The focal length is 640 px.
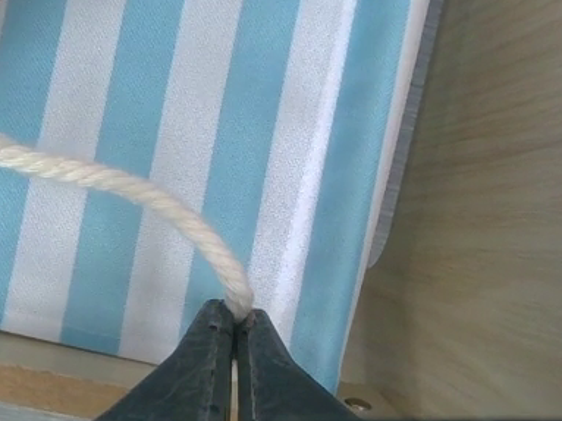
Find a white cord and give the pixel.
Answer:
(75, 169)

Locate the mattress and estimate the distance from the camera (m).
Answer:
[119,78], 0.217 m

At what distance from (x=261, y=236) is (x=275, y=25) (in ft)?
0.240

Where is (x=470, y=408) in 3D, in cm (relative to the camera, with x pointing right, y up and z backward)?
(5.5, -5.8, -18.5)

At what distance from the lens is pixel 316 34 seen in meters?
0.224

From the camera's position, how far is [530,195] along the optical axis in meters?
0.182

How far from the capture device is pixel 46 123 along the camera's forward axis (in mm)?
212

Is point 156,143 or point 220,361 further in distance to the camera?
point 156,143

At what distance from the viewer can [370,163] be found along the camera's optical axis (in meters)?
0.219

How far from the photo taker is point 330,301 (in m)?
0.218

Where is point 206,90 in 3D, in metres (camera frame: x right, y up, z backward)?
(-0.026, 0.041, -0.221)

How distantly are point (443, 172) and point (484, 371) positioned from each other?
0.082 m

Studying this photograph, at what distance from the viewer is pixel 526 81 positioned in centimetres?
19.9

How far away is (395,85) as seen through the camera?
218mm

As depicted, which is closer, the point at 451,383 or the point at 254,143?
the point at 451,383

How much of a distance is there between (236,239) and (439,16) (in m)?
0.134

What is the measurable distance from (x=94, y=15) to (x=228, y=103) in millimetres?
54

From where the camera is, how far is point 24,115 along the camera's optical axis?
211mm

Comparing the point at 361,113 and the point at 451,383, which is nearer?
the point at 451,383
